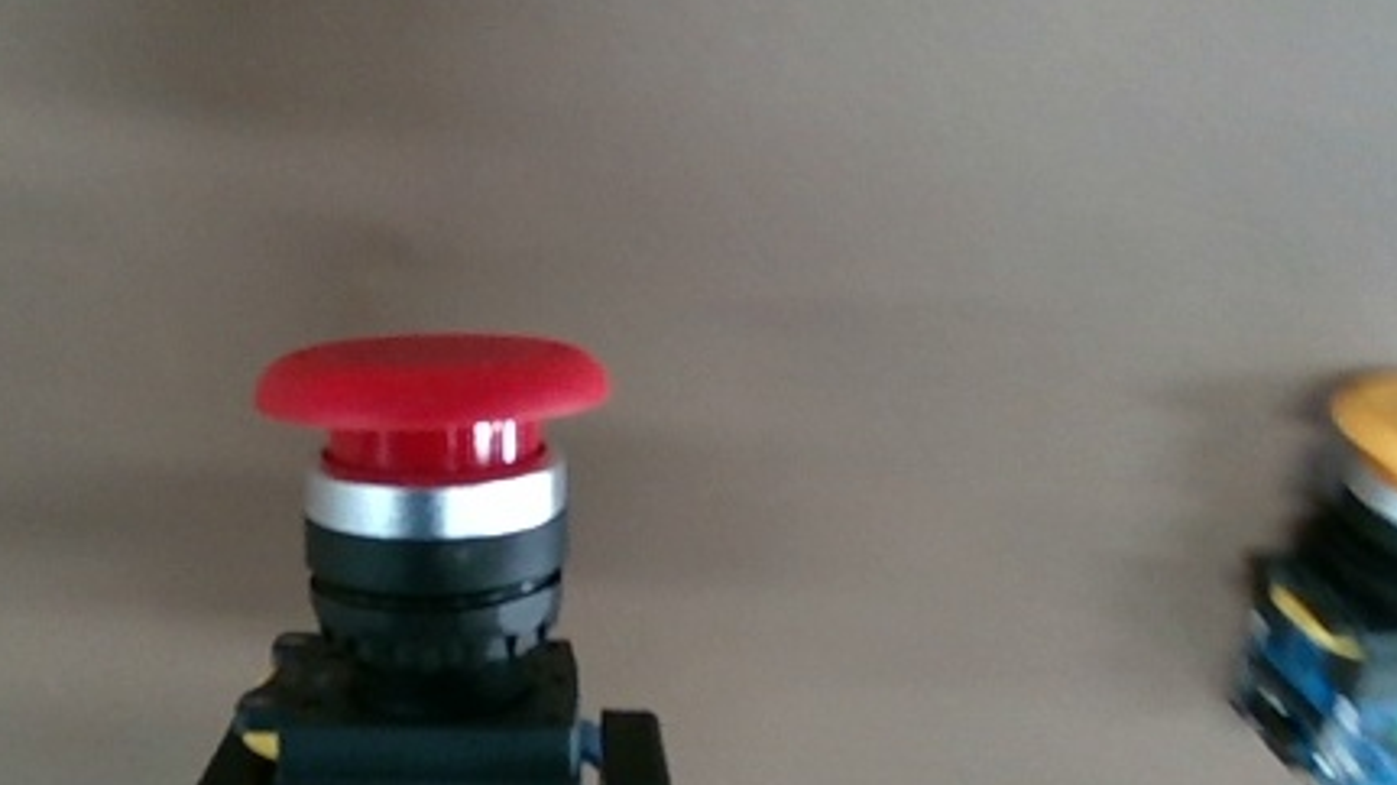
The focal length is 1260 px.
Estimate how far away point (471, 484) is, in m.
0.131
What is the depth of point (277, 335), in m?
0.215
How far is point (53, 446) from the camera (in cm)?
21.9
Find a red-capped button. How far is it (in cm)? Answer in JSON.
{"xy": [416, 407], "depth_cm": 13.1}
